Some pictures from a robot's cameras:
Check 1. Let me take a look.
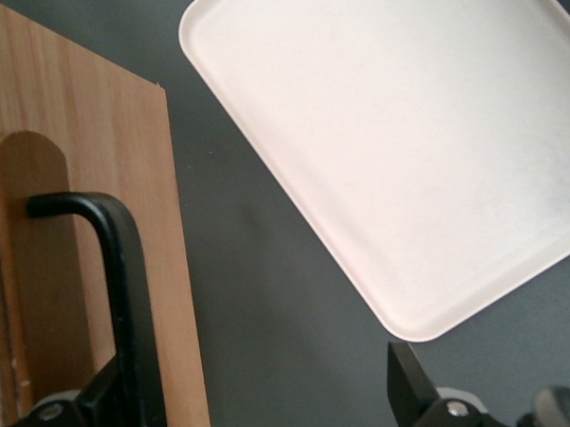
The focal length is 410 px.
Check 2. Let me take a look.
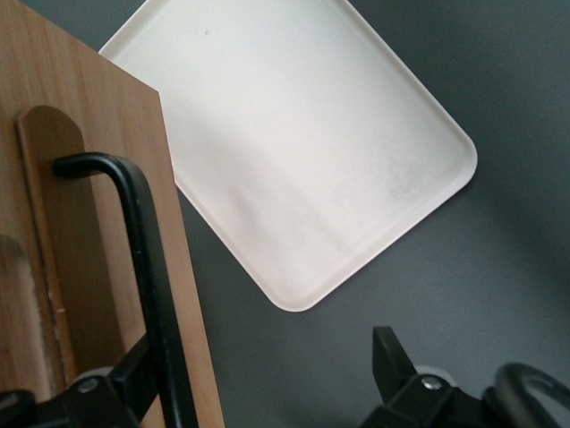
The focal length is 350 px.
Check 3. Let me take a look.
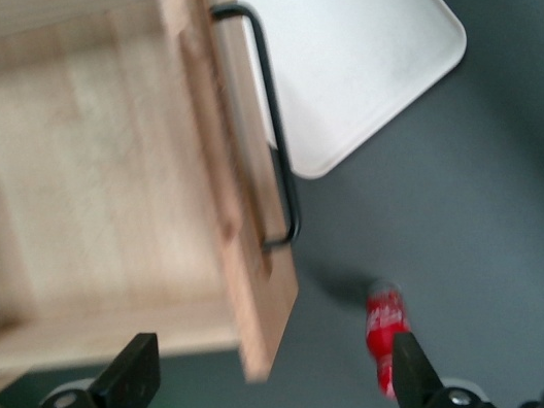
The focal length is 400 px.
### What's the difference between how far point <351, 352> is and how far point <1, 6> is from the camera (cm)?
29.6 centimeters

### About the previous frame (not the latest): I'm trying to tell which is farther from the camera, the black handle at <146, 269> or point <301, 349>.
point <301, 349>

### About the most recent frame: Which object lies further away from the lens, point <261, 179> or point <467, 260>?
point <467, 260>

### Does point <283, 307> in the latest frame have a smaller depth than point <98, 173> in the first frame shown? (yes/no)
no

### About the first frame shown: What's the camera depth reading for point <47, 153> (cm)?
15.0 centimeters

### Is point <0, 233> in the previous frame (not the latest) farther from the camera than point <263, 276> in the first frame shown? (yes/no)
no

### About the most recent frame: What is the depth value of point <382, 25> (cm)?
48.0 centimeters

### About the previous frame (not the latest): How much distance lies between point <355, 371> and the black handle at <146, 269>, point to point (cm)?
33.3 centimeters

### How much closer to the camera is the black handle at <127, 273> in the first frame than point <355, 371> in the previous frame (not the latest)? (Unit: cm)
26.3 centimeters

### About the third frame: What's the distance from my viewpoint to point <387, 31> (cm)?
48.0 centimeters

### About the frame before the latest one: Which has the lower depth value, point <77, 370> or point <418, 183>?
point <77, 370>

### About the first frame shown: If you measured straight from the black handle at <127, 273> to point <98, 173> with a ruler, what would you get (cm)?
8.1 centimeters

